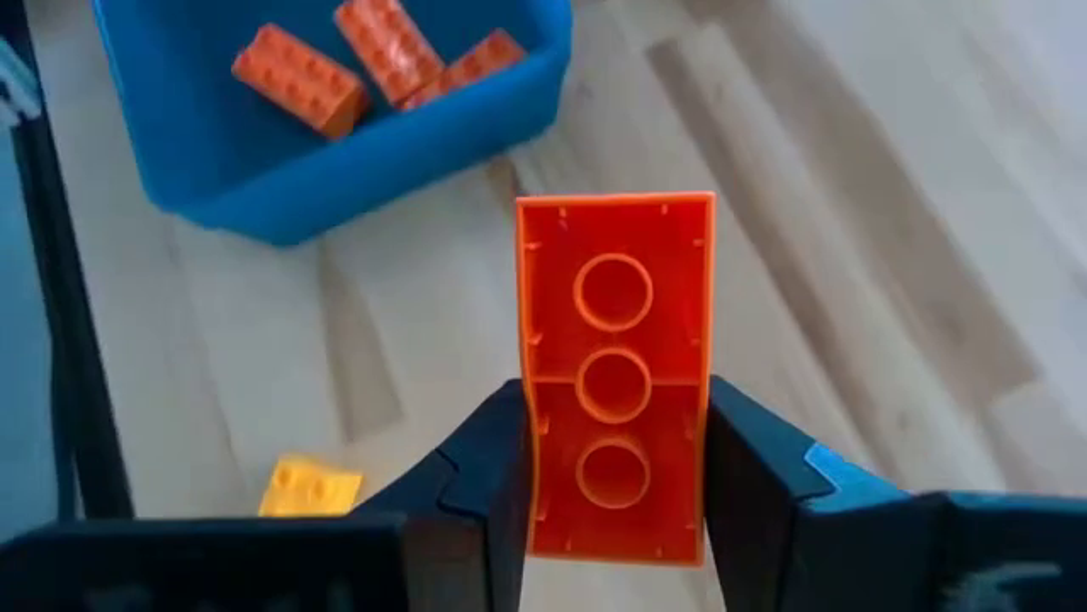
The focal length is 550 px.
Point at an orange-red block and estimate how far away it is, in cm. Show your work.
Position in the image: (613, 249)
Edges: (615, 196), (615, 560)
Size in pixels = 560 - 196 = 364 px
Real size ≈ 6.1 cm
Distance = focal length · real size / size in pixels = 550 · 6.1 / 364 = 9.2 cm
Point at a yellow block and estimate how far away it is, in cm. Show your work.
Position in the image: (311, 487)
Edges: (269, 486), (359, 486)
Size in pixels = 359 - 269 = 90 px
Real size ≈ 3.6 cm
Distance = focal length · real size / size in pixels = 550 · 3.6 / 90 = 22.0 cm
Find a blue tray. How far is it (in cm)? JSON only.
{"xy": [191, 128], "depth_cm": 26.0}
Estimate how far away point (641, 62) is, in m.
0.290
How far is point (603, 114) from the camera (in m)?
0.284
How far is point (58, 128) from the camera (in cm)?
30.0
